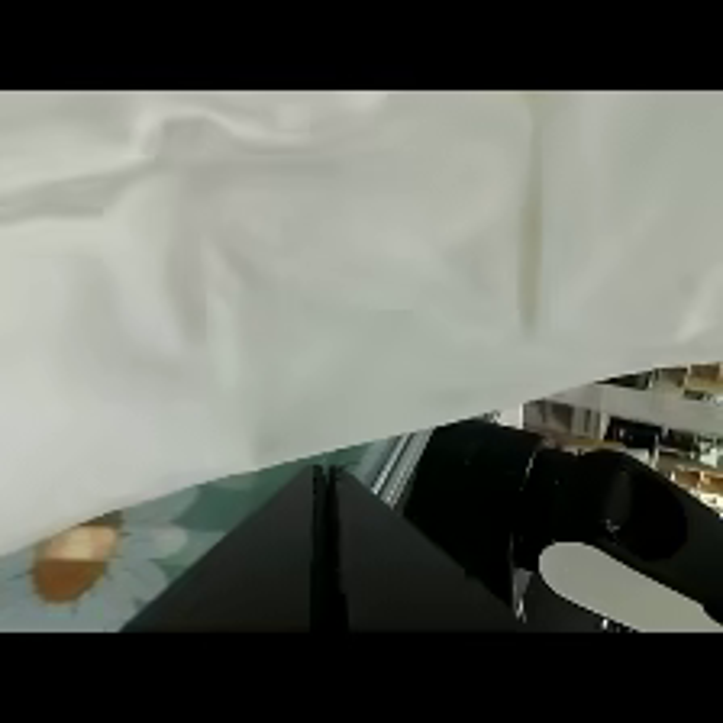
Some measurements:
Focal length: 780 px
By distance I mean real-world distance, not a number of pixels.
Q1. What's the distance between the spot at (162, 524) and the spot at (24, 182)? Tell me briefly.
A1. ~140 mm

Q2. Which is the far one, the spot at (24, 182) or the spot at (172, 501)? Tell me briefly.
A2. My answer is the spot at (172, 501).

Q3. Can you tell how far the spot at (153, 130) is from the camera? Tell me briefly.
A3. Maybe 254 mm.

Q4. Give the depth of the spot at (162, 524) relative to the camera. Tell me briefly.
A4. 296 mm or so.

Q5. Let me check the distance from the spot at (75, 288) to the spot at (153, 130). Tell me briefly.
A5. Roughly 61 mm in a straight line.

